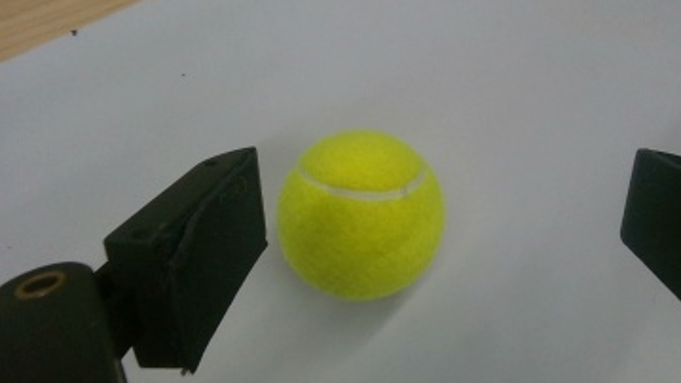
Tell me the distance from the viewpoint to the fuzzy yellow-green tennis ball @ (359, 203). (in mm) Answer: 136 millimetres
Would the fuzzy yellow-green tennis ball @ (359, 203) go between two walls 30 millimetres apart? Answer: nope
